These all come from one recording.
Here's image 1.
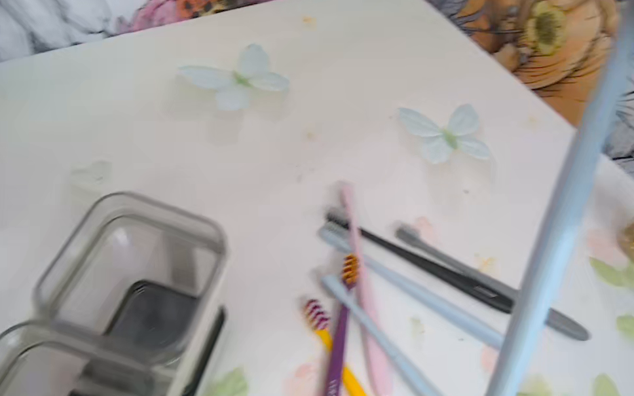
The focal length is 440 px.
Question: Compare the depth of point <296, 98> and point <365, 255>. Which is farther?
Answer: It would be point <296, 98>.

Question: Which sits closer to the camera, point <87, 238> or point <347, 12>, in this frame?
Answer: I'd say point <87, 238>.

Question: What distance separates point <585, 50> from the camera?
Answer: Depth: 58 cm.

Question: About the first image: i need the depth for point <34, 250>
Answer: 35 cm from the camera.

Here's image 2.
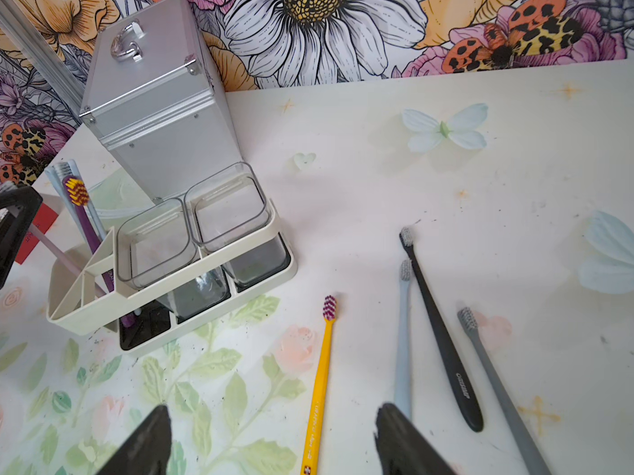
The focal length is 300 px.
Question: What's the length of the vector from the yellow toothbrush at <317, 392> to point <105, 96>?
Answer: I'd say 39 cm.

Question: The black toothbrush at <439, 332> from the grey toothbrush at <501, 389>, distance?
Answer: I'd say 6 cm.

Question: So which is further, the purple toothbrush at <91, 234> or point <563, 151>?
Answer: Point <563, 151> is farther.

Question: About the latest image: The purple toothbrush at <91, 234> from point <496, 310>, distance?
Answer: About 39 cm apart.

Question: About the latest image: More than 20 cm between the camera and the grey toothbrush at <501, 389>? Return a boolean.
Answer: True

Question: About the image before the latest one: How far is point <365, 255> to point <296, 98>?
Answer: Roughly 20 cm in a straight line.

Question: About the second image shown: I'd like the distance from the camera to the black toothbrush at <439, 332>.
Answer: I'd estimate 30 cm.

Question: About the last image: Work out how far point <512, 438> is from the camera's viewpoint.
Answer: 26 cm or so.

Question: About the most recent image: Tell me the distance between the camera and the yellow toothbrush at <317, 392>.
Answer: 28 cm, roughly.

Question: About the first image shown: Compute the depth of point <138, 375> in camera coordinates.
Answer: 21 cm.

